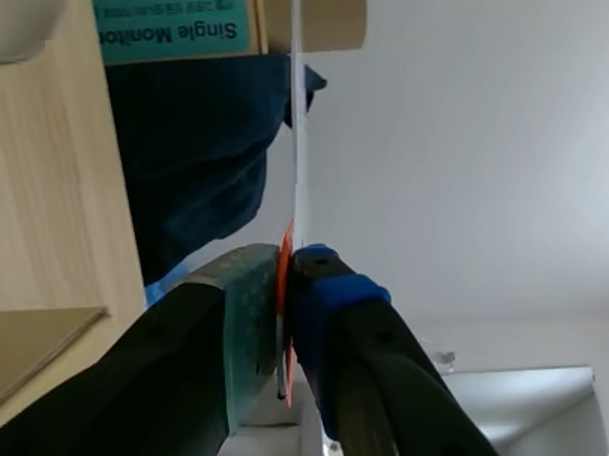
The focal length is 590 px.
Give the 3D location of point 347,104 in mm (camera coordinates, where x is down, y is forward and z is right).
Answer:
(-266, 1278, 93)

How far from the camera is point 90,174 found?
426 mm

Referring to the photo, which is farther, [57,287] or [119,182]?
[119,182]

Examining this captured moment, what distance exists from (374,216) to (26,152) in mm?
1377

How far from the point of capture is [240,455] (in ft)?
7.16

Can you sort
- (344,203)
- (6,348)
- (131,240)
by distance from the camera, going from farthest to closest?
(344,203)
(131,240)
(6,348)

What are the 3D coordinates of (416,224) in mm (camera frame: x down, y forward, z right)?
(-10, 1705, 327)

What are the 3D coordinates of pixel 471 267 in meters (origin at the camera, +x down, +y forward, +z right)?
(0.134, 1.939, 0.562)

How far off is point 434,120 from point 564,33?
32.7 centimetres

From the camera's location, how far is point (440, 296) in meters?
2.15

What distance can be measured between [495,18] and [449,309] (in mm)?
1388

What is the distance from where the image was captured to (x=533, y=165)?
4.716 ft

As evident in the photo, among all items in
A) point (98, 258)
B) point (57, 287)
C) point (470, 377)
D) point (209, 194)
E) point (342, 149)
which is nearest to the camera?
point (57, 287)

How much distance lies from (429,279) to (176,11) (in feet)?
5.42

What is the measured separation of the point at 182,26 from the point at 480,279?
169.6cm

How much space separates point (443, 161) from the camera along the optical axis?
1.44 meters

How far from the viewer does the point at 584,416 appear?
7.471ft

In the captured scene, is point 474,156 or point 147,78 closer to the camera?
point 147,78

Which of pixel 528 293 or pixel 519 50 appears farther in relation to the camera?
pixel 528 293

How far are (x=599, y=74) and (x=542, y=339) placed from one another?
142.6 cm

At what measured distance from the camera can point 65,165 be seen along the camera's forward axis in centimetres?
39.2

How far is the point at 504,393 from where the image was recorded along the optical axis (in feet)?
7.86

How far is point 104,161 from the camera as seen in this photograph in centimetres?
44.9
